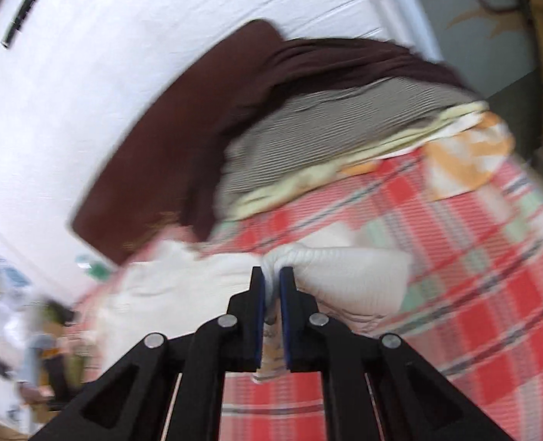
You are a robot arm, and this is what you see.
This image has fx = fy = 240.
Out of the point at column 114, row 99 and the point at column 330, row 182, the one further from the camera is the point at column 114, row 99.
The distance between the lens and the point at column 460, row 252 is 5.9 inches.
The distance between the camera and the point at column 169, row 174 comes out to 18.5 inches.
